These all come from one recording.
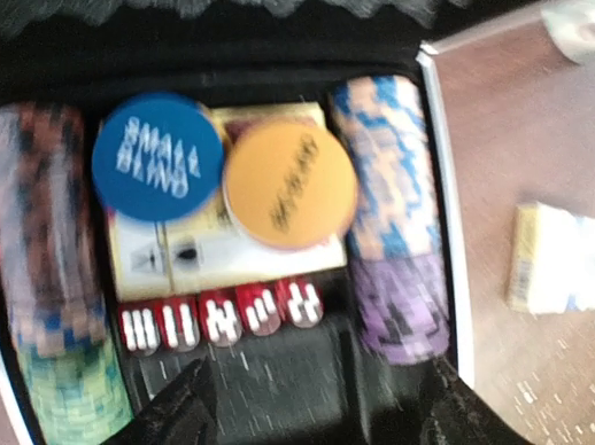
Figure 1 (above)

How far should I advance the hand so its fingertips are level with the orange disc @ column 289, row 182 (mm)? 63 millimeters
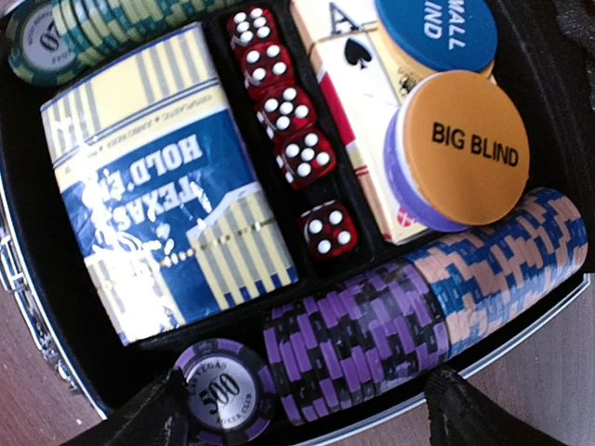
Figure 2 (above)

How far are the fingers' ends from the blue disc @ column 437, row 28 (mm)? 125 millimeters
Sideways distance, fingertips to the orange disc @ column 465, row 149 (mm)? 46 millimeters right
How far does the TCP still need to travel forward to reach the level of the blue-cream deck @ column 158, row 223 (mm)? 17 millimeters
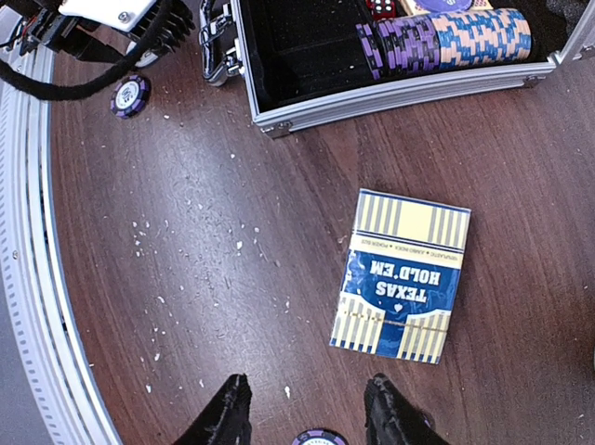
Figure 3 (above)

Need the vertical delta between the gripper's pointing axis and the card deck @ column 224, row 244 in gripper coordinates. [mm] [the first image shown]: 7 millimeters up
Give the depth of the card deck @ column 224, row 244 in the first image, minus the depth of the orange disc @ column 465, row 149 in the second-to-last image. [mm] 58 millimeters
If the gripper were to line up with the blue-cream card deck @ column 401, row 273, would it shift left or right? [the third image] right
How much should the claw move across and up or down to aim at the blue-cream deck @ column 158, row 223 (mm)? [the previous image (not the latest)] 44 millimeters left, then 51 millimeters up
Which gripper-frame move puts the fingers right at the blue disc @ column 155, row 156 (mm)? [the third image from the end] 57 millimeters left, then 42 millimeters up, then 56 millimeters forward
